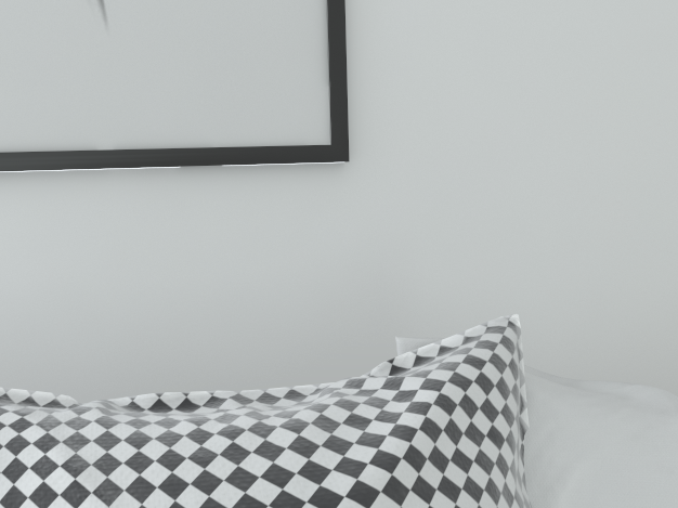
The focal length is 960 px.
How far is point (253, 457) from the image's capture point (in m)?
0.63

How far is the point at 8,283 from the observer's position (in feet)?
3.26

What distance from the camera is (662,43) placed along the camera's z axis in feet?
4.06

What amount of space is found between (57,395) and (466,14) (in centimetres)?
68

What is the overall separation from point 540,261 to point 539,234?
3 cm

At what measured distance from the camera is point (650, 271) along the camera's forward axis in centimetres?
125

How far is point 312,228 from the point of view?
1.10 metres

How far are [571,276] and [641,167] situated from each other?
0.17m

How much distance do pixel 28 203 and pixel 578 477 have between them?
610 mm

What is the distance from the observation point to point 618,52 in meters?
1.22

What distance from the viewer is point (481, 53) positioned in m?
1.16

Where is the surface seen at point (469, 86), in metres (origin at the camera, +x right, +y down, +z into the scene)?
(0.15, -0.20, 1.16)

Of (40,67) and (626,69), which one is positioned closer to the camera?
(40,67)

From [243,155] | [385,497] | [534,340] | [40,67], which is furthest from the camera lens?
[534,340]

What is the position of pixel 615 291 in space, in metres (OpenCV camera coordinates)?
(0.35, 0.05, 1.24)

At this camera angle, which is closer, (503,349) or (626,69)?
(503,349)

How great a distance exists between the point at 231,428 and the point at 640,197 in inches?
30.1

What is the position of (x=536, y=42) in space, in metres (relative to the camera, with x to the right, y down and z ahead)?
(0.24, -0.25, 1.18)

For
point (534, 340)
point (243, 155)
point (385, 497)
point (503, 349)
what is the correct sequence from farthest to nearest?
point (534, 340)
point (243, 155)
point (503, 349)
point (385, 497)

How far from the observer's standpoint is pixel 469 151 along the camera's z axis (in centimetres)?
116

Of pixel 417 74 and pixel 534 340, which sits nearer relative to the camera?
pixel 417 74

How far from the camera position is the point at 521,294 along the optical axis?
3.92 feet

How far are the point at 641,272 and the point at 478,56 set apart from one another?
0.35m
